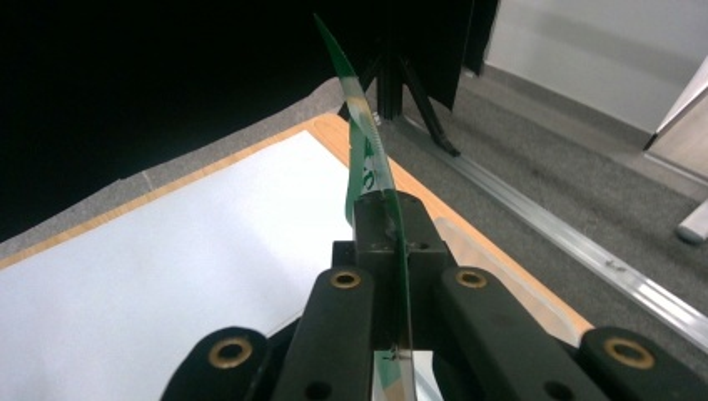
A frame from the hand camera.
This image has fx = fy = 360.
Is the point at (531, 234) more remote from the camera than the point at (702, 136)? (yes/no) no
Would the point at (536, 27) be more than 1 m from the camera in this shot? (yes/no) yes
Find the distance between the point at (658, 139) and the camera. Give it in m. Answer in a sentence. It's about 1.38 m away.
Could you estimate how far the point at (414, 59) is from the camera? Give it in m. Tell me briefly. 1.37 m from the camera.
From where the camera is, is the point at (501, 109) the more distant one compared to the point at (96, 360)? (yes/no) yes
